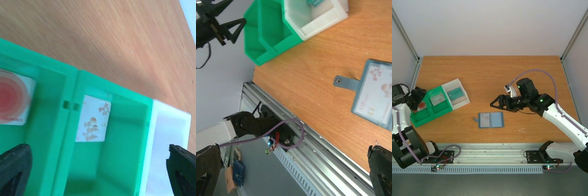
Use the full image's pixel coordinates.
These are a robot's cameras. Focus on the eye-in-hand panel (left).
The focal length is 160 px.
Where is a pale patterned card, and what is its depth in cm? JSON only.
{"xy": [93, 118], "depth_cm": 24.0}
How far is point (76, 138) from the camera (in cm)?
22.4
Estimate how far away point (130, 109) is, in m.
0.230
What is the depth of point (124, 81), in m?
0.296
